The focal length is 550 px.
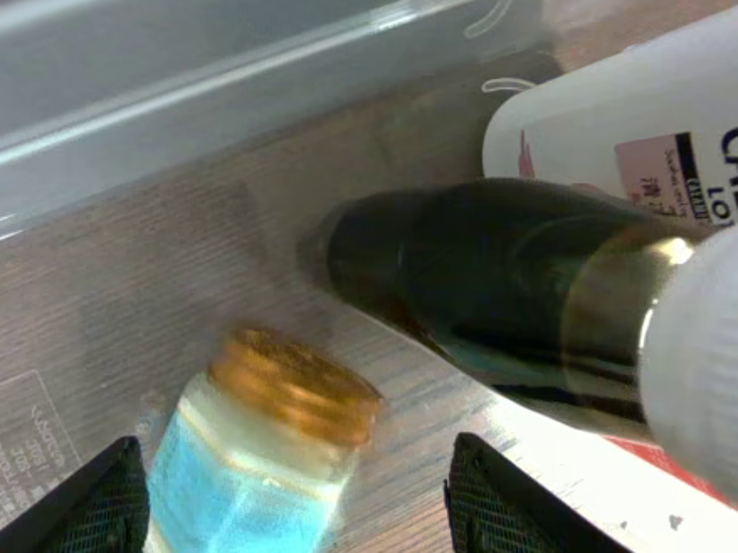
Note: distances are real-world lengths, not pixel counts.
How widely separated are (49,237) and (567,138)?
12.0 centimetres

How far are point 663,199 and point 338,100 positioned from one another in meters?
0.08

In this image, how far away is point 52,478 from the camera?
0.423 ft

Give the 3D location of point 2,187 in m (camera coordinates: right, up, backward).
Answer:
(-0.087, 0.021, -0.120)

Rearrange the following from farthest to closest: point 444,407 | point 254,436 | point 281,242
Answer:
point 444,407, point 281,242, point 254,436

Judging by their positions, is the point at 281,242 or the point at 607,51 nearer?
the point at 281,242

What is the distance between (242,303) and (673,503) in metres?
0.16

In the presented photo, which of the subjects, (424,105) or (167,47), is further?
(424,105)

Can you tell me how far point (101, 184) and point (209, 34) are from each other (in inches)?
1.81

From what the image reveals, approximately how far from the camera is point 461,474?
9.2 centimetres

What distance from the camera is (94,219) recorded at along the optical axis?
0.13 m

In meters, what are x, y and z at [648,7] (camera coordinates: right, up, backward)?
(0.082, 0.080, -0.171)

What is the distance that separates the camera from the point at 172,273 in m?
0.13

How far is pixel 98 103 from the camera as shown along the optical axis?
125mm

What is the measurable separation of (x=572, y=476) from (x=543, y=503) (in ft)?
0.39

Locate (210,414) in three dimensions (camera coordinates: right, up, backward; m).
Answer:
(-0.037, -0.032, -0.124)

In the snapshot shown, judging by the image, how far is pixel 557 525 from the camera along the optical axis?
66mm

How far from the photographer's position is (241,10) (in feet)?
0.44

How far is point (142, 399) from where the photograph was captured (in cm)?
13.4

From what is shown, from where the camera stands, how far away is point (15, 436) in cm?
12.5

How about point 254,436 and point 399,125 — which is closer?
point 254,436

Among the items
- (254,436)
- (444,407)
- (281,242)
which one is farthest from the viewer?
(444,407)
